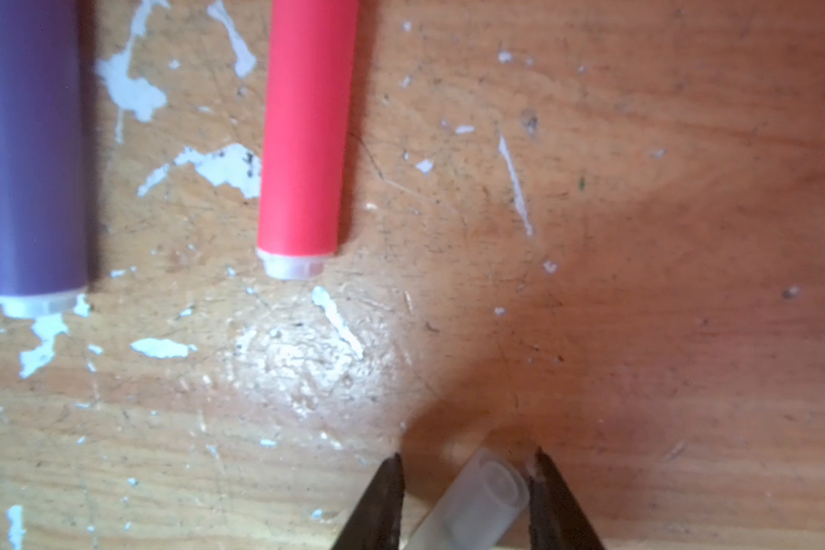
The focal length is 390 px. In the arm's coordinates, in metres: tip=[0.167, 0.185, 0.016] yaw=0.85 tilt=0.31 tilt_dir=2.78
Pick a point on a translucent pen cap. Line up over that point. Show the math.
Translucent pen cap: at (465, 524)
Spot straight below the gripper: (461, 476)
Gap right in the picture ≈ 0.001 m
Gap up in the picture ≈ -0.007 m
Picture right, in the arm's axes = (cos(yaw), sin(yaw)) = (cos(0.85), sin(0.85)) = (0.660, 0.751)
Picture up, in the arm's axes = (-sin(yaw), cos(yaw)) = (-0.751, 0.660)
Move = gap right × picture right + gap up × picture up = 0.001 × (0.660, 0.751) + (-0.007) × (-0.751, 0.660) = (0.006, -0.004) m
New position = tip + move = (0.167, 0.185) + (0.006, -0.004) = (0.173, 0.181) m
Length of the move = √(0.006² + (-0.004)²) = 0.007 m
Lined up already (within 0.02 m)? 0.007 < 0.02, so yes
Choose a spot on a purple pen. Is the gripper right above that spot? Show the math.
Purple pen: at (25, 115)
Spot straight below the gripper: (461, 476)
Gap right in the picture ≈ -0.087 m
Gap up in the picture ≈ 0.078 m
Picture right, in the arm's axes = (cos(yaw), sin(yaw)) = (cos(0.85), sin(0.85)) = (0.660, 0.751)
Picture up, in the arm's axes = (-sin(yaw), cos(yaw)) = (-0.751, 0.660)
Move = gap right × picture right + gap up × picture up = -0.087 × (0.660, 0.751) + 0.078 × (-0.751, 0.660) = (-0.116, -0.014) m
New position = tip + move = (0.167, 0.185) + (-0.116, -0.014) = (0.051, 0.171) m
Length of the move = √((-0.116)² + (-0.014)²) = 0.117 m
Lined up (within 0.02 m)? 0.117 ≥ 0.02, so no
